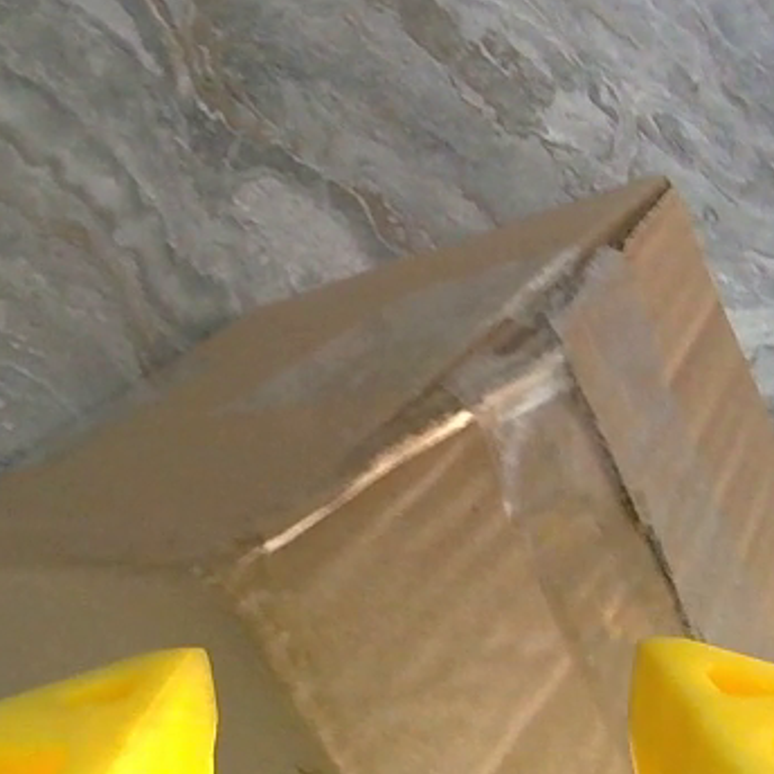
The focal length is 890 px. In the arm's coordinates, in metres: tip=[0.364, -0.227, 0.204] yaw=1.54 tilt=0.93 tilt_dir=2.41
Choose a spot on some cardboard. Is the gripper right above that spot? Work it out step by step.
Cardboard: pixel (487, 462)
Spot straight below the gripper: (321, 671)
Gap right in the image ≈ 0.026 m
Gap up in the image ≈ 0.026 m
Image right, in the arm's axes = (cos(yaw), sin(yaw)) = (cos(1.54), sin(1.54)) = (0.031, 1.000)
Image up, in the arm's axes = (-sin(yaw), cos(yaw)) = (-1.000, 0.031)
Move = gap right * image right + gap up * image up = 0.026 * (0.031, 1.000) + 0.026 * (-1.000, 0.031) = (-0.025, 0.027) m
Target = tip + move = (0.364, -0.227) + (-0.025, 0.027) = (0.339, -0.200) m
Length of the move = sqrt((-0.025)^2 + 0.027^2) = 0.037 m
Lined up (within 0.02 m)? 0.037 >= 0.02, so no
